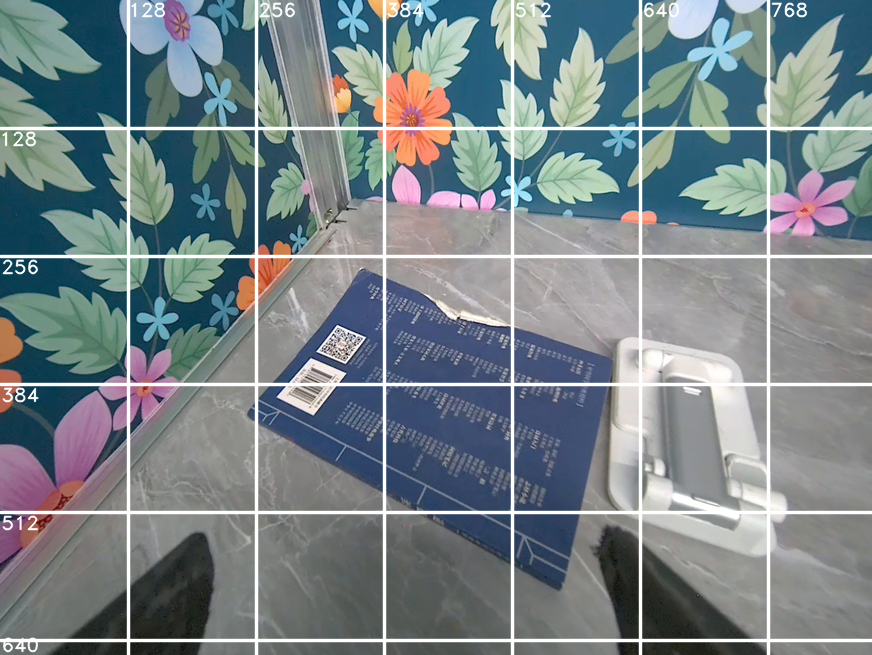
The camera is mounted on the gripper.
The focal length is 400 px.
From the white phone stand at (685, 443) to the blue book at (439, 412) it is 12 cm.
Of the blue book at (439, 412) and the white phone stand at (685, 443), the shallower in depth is the white phone stand.
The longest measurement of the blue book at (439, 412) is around 19 cm.
